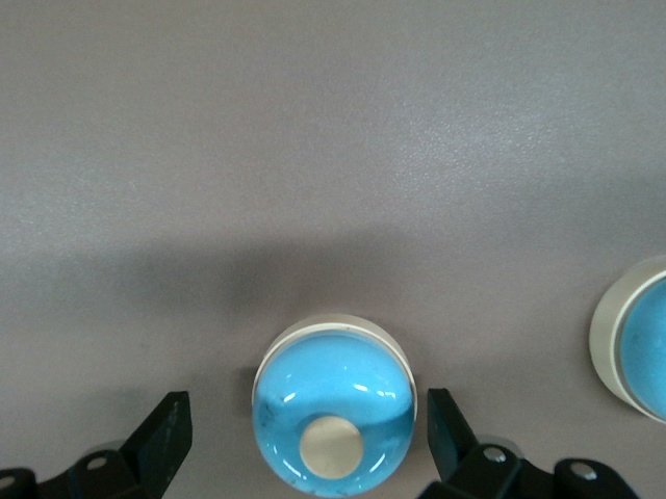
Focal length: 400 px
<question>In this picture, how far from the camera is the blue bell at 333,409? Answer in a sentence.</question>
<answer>I'd estimate 5.1 inches.</answer>
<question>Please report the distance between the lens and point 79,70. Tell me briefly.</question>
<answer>Somewhere near 6.2 inches.</answer>
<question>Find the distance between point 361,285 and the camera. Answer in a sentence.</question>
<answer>It's 6.3 inches away.</answer>
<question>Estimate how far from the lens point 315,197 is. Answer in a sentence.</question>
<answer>Its depth is about 6.2 inches.</answer>
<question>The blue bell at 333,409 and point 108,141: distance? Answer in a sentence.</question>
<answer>It comes to 5.2 inches.</answer>
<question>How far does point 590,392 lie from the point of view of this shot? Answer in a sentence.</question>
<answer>Its depth is about 6.4 inches.</answer>
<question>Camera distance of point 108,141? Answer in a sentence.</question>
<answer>That's 6.2 inches.</answer>
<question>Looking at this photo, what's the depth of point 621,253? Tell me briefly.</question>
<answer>About 6.2 inches from the camera.</answer>
